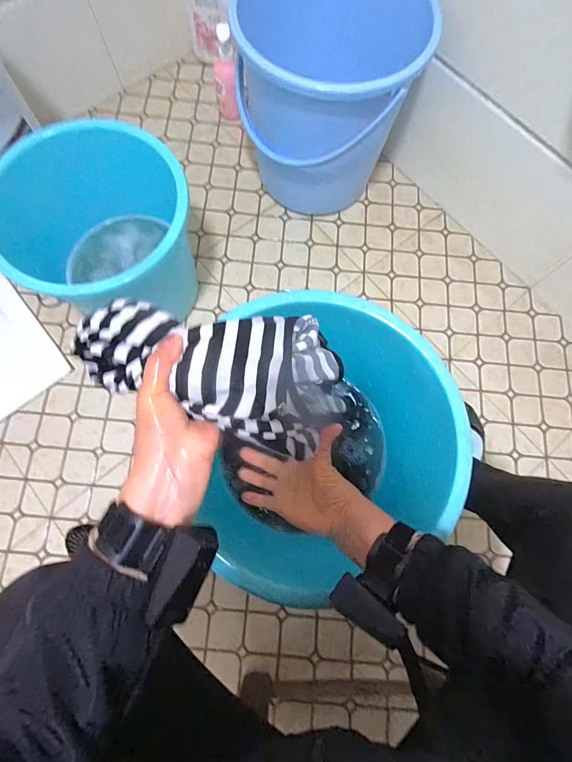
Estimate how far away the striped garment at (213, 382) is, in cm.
34.9
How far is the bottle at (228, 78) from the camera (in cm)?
92.9
